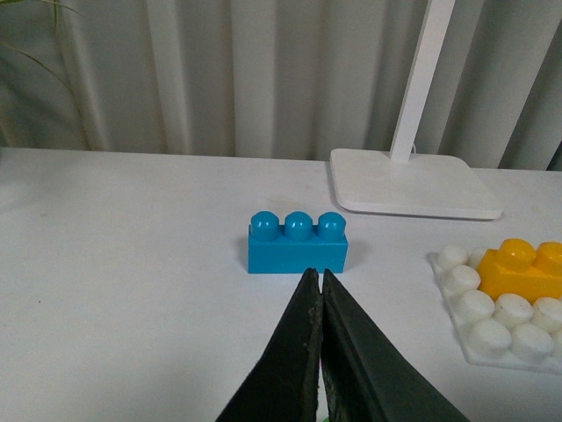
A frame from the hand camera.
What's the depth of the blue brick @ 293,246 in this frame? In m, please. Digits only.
0.336
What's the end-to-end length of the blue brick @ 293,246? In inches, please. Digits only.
3.7
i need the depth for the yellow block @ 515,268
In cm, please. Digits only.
30.2
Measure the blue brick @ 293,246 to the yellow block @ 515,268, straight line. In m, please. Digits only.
0.196
